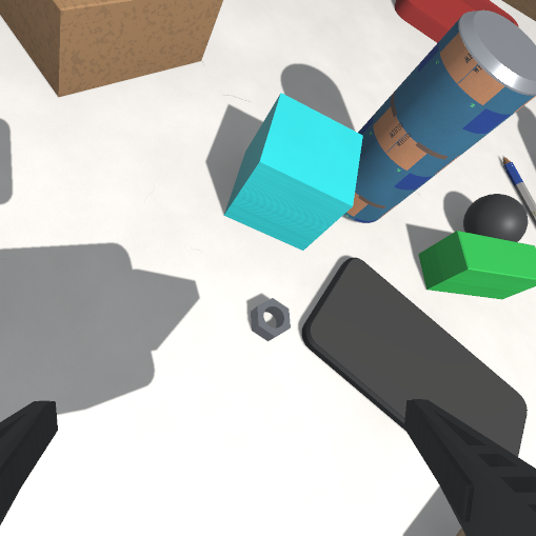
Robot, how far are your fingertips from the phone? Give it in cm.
18.4 centimeters.

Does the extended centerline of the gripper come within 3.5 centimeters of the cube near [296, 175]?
No.

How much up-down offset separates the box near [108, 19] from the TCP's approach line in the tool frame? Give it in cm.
Up by 13.6 centimeters.

